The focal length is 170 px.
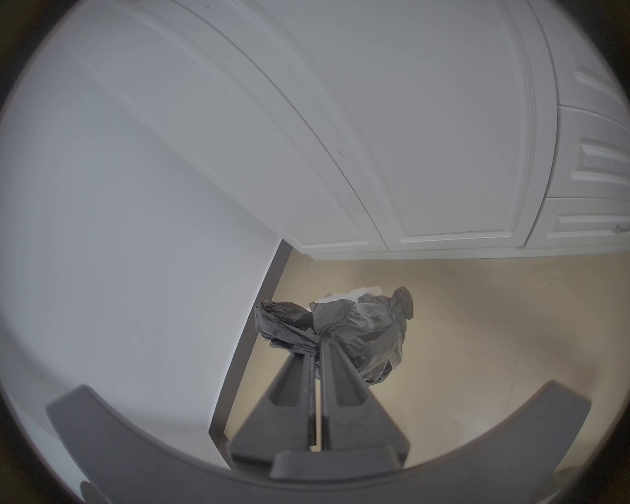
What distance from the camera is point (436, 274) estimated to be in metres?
0.47

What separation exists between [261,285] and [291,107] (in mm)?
773

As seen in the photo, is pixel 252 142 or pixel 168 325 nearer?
pixel 252 142

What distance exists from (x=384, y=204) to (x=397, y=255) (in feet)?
0.84

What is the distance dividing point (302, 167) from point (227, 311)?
68.0 centimetres

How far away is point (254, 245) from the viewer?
2.672ft

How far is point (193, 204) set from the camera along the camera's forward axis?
59.2 centimetres

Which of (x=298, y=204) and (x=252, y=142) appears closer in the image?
(x=252, y=142)

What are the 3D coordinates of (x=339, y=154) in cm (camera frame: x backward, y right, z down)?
(-28.2, 4.5, -18.0)

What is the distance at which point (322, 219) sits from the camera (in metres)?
0.49

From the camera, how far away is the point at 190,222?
1.923 ft

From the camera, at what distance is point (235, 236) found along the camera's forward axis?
739 millimetres

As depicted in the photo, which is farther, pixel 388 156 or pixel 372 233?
pixel 372 233

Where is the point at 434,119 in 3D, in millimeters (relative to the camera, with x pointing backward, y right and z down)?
(-169, 168, -188)

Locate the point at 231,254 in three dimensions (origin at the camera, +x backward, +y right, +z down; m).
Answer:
(-0.726, -0.380, 0.007)

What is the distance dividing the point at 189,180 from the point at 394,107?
75.2 centimetres

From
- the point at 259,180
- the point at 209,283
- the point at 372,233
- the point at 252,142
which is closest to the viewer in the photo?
the point at 252,142

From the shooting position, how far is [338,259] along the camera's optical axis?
75.0cm

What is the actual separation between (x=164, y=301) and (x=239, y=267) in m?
0.35

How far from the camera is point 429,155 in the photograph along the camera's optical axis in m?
0.22

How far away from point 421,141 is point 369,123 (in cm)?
8.4

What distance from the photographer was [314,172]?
341mm

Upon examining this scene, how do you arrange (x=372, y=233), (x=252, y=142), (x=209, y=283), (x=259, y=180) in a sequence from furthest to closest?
(x=209, y=283) > (x=372, y=233) > (x=259, y=180) > (x=252, y=142)
